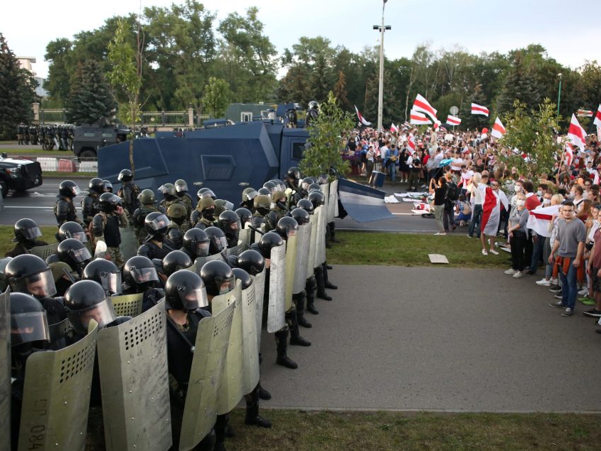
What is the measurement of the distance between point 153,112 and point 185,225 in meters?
52.1

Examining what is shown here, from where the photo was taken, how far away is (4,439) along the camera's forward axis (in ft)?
9.83

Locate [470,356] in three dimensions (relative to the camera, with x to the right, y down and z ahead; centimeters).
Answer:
(217, 167, 788)

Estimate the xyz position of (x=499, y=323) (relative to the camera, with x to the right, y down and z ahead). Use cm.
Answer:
(298, 146, 924)

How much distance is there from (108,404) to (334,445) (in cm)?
262

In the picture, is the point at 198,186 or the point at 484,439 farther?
the point at 198,186

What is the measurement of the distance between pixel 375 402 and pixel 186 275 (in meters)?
2.94

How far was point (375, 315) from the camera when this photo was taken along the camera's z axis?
31.6 ft

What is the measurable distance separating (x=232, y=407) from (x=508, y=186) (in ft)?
39.3

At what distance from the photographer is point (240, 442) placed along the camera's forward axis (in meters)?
5.69

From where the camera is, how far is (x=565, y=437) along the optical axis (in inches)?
228

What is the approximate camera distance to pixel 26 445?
125 inches

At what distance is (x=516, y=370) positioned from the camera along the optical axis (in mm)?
7407

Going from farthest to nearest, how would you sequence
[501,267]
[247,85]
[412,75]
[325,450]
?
1. [412,75]
2. [247,85]
3. [501,267]
4. [325,450]

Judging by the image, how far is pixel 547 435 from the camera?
19.1ft

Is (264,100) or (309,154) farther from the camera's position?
(264,100)

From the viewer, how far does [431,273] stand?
1220 cm

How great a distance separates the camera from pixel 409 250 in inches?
560

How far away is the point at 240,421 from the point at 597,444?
337 centimetres

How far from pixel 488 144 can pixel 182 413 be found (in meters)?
29.1

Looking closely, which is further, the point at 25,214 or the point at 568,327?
the point at 25,214

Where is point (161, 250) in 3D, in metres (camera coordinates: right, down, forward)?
(-1.61, 0.29, 7.23)

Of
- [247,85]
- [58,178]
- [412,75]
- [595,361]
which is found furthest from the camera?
[412,75]
